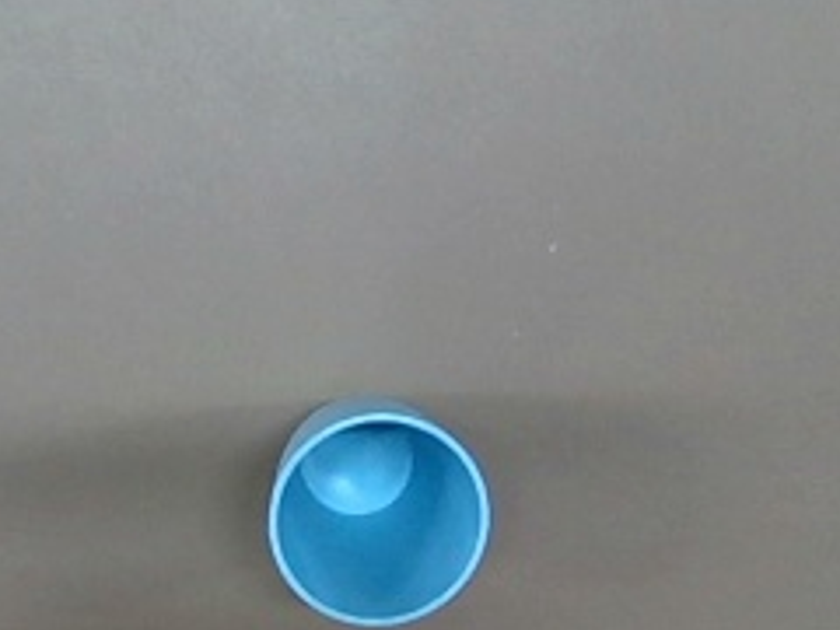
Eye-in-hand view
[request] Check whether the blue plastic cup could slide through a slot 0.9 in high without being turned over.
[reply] no
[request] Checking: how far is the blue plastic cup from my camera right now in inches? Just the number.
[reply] 22.3
